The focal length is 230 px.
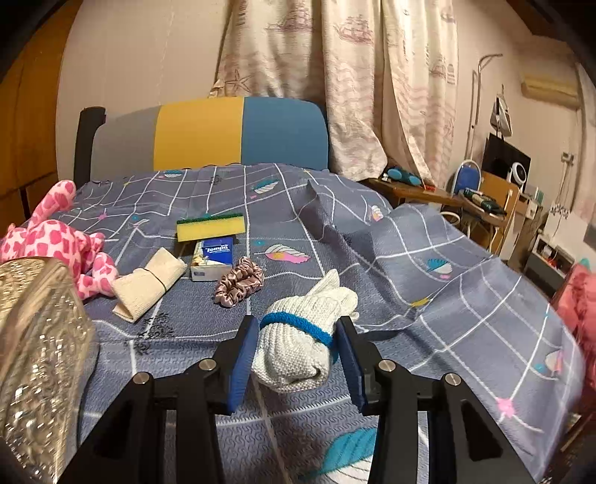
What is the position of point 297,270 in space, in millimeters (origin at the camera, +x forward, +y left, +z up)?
(307, -2, -13)

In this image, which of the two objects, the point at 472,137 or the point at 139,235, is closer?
the point at 139,235

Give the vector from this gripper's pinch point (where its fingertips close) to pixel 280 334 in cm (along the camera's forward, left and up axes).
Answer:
(-1.7, 0.9, -0.1)

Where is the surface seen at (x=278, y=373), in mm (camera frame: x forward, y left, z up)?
(103, 9, -56)

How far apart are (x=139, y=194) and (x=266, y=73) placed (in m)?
0.811

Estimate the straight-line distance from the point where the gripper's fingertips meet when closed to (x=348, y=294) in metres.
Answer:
0.035

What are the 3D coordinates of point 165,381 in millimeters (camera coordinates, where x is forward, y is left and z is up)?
(67, 49, -45)

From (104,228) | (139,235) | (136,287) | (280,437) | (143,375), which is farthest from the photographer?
(104,228)

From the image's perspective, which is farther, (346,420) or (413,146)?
(413,146)

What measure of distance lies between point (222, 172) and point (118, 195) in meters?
0.361

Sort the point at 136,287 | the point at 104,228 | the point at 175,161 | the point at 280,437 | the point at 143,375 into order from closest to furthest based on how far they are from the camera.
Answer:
the point at 143,375, the point at 280,437, the point at 136,287, the point at 104,228, the point at 175,161

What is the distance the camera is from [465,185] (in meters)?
1.388

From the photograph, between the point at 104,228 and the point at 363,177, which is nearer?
the point at 104,228

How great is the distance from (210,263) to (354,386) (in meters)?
0.228

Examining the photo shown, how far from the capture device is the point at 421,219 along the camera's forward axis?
422 mm

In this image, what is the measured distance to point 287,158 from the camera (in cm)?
87.8

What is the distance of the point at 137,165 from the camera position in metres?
0.727

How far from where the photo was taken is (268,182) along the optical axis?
0.568 metres

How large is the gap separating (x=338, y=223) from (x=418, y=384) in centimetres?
38.6

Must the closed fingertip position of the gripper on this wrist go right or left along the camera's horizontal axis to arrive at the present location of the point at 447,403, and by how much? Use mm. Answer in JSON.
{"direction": "right", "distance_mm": 48}

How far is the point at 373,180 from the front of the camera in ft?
2.907

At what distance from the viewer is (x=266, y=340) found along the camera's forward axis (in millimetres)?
114

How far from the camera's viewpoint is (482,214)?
3.700ft

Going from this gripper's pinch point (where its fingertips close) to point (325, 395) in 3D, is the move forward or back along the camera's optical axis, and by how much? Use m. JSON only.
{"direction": "forward", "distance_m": 0.026}

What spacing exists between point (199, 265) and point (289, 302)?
17.0cm

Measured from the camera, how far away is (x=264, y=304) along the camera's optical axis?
0.797 feet

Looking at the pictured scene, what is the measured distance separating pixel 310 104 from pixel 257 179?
1.810 feet
